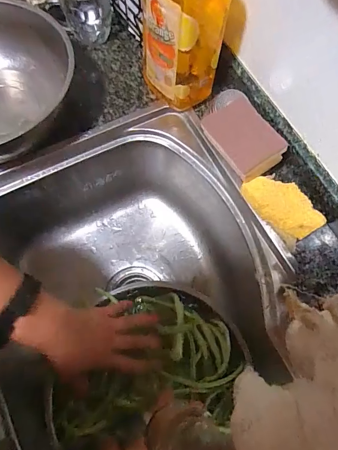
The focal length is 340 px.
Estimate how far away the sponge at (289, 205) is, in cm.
47.6
